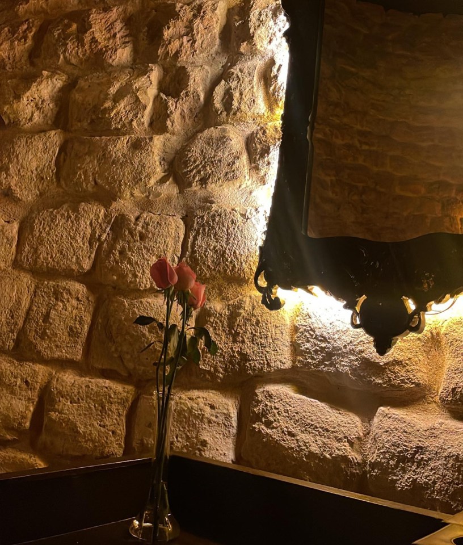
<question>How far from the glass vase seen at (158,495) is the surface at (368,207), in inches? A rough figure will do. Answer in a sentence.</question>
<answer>The surface at (368,207) and the glass vase seen at (158,495) are 23 inches apart.</answer>
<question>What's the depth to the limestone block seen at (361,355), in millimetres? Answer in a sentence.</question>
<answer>The camera is separated from the limestone block seen at (361,355) by 1505 millimetres.</answer>
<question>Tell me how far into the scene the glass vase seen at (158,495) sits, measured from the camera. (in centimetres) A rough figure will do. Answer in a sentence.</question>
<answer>In camera coordinates, the glass vase seen at (158,495) has a depth of 139 centimetres.</answer>
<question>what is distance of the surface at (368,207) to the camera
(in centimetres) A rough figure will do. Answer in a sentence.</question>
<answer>Looking through the camera, the surface at (368,207) is about 149 centimetres away.</answer>
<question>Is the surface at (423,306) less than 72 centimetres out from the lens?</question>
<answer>no</answer>
